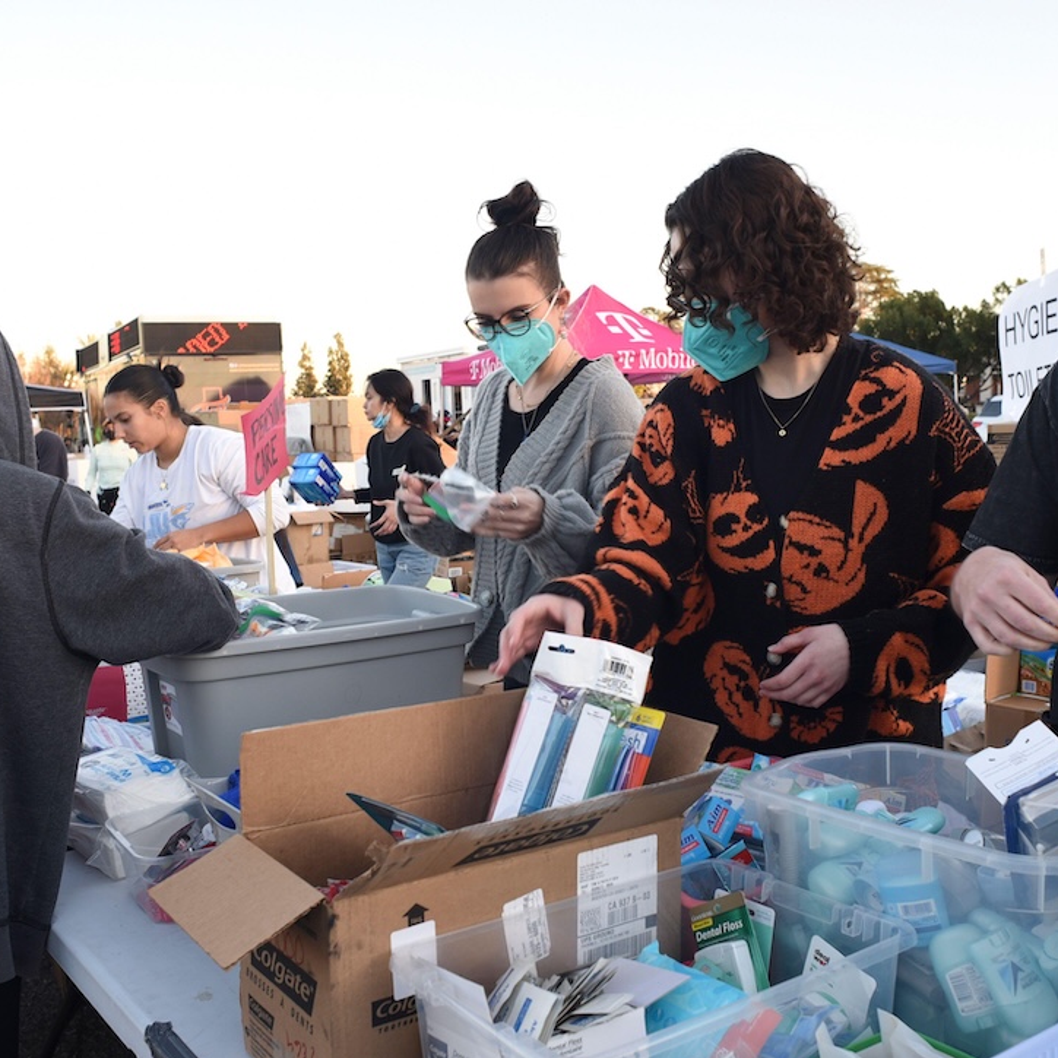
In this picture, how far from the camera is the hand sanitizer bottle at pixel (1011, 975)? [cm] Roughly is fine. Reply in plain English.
About 106 centimeters from the camera.
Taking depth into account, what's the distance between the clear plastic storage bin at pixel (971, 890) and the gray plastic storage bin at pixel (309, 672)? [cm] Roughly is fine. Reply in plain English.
That's roughly 105 centimeters.
